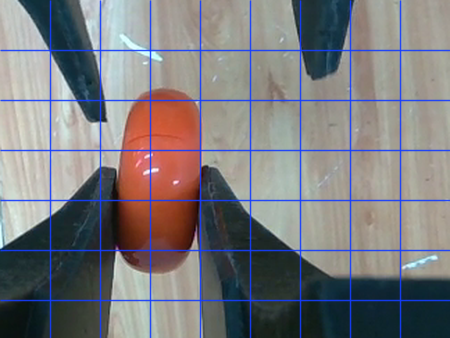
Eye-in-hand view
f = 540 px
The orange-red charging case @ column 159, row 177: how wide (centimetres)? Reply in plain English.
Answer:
To fit around the orange-red charging case @ column 159, row 177, the fingers should spread 1.9cm.
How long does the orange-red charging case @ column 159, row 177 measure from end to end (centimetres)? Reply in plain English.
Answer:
The estimate for the length of the orange-red charging case @ column 159, row 177 is 4.6cm.
